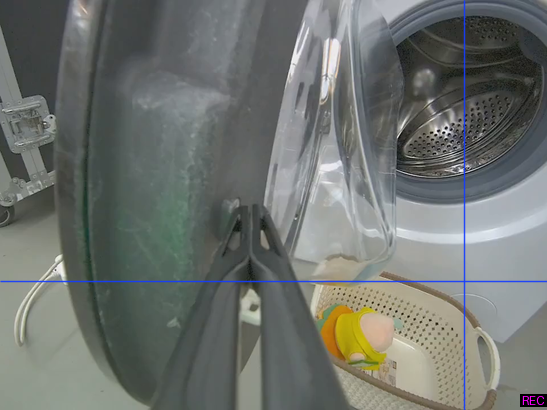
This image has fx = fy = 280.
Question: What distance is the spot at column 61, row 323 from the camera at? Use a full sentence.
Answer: The camera is separated from the spot at column 61, row 323 by 59.4cm.

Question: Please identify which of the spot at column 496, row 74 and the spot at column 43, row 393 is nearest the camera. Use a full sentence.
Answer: Of the spot at column 496, row 74 and the spot at column 43, row 393, the camera is closer to the spot at column 43, row 393.

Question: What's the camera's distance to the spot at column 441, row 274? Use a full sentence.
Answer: From the viewpoint of this photo, the spot at column 441, row 274 is 59.2cm away.

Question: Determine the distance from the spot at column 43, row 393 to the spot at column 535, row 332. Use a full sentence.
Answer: The vector from the spot at column 43, row 393 to the spot at column 535, row 332 has a length of 110.9cm.

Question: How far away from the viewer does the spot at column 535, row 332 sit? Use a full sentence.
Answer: The camera sees the spot at column 535, row 332 at a depth of 70.2cm.

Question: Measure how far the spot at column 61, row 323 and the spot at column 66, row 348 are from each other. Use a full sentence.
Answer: Measured point to point, the spot at column 61, row 323 and the spot at column 66, row 348 are 7.0cm apart.

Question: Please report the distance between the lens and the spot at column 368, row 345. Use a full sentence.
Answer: The image puts the spot at column 368, row 345 at a depth of 49.4cm.

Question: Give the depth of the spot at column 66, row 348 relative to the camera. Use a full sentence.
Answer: The estimated depth of the spot at column 66, row 348 from the camera is 55.2cm.

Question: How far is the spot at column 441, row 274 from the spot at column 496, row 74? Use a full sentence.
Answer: Going straight from the spot at column 441, row 274 to the spot at column 496, row 74 covers 49.8cm.

